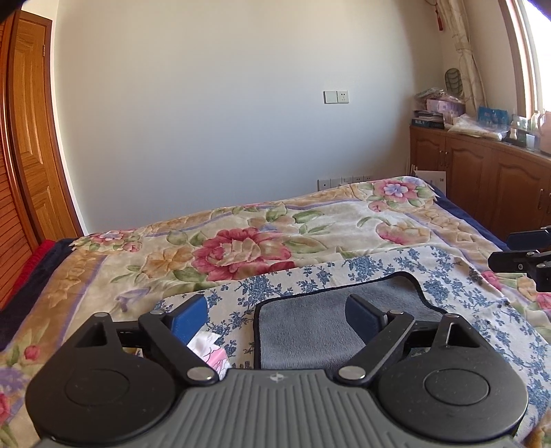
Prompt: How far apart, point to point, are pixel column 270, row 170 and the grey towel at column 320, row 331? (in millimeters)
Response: Estimated: 1343 millimeters.

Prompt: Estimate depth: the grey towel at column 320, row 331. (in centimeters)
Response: It's 36.4 centimeters away.

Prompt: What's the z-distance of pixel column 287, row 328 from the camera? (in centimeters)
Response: 37.8 centimeters.

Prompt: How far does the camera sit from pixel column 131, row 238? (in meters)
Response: Roughly 0.791 meters.

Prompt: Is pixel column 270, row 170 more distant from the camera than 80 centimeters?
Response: yes

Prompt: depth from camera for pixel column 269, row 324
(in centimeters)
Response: The camera is 38.9 centimeters from pixel column 269, row 324.

